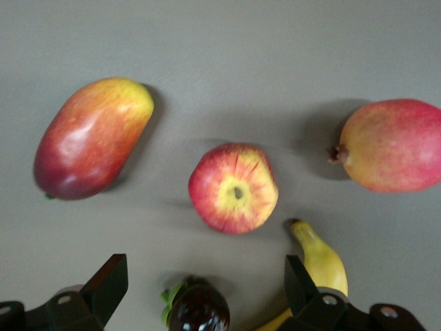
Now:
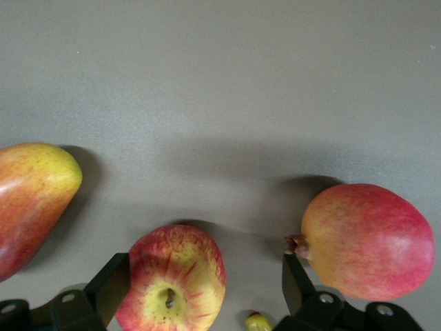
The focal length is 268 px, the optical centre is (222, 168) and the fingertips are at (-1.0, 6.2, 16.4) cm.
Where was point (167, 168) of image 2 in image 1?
[219, 98]
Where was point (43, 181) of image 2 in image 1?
[128, 106]
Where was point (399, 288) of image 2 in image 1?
[427, 175]
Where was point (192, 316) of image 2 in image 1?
[257, 204]
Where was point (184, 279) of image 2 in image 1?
[249, 175]
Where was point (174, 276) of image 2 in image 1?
[242, 173]
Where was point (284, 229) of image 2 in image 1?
[323, 147]
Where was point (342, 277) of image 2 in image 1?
[379, 170]
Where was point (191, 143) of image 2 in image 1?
[241, 75]
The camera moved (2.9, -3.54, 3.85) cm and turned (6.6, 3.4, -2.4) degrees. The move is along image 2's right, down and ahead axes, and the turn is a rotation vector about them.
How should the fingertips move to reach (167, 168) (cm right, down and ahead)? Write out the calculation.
Same point in image 1: (219, 98)
Lens distortion: small
With the camera's turn undone = (219, 98) rotated by (-6.6, -3.4, 2.4) degrees = (206, 130)
Parallax in x = 206 - 167 = 39 px
Pixels from centre = 206 - 222 = -16 px
Depth = (focal length · move right - pixels from centre · move ahead) / parallax = (268 · 2.9 - (-16) · 3.85) / 39 = (777.2 - (-61.6)) / 39 = 838.8 / 39 = 21.5 cm
Right of the camera = (x - centre x) · depth / focal length = (167 - 222) · 21.5 / 268 = -4.4 cm
Down from the camera = (y - centre y) · depth / focal length = (168 - 168) · 21.5 / 268 = 0.0 cm
Offset = (right, down, depth) - fingertips = (-4.4, 0.0, 21.5) - (-1.0, 6.2, 16.4) = (-3.4, -6.2, 5.1) cm
Between the fingers? no
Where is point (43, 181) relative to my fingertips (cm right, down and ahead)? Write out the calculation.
Same point in image 1: (128, 106)
Lens distortion: small
With the camera's turn undone = (128, 106) rotated by (-6.6, -3.4, 2.4) degrees = (114, 133)
Parallax in x = 114 - 43 = 71 px
Pixels from centre = 114 - 222 = -108 px
Depth = (focal length · move right - pixels from centre · move ahead) / parallax = (268 · 2.9 - (-108) · 3.85) / 71 = (777.2 - (-415.8)) / 71 = 1193 / 71 = 16.8 cm
Right of the camera ≈ -11.4 cm
Down from the camera ≈ 0.8 cm
Offset = (right, down, depth) - fingertips = (-11.4, 0.8, 16.8) - (-1.0, 6.2, 16.4) = (-10.4, -5.4, 0.4) cm
Between the fingers? no
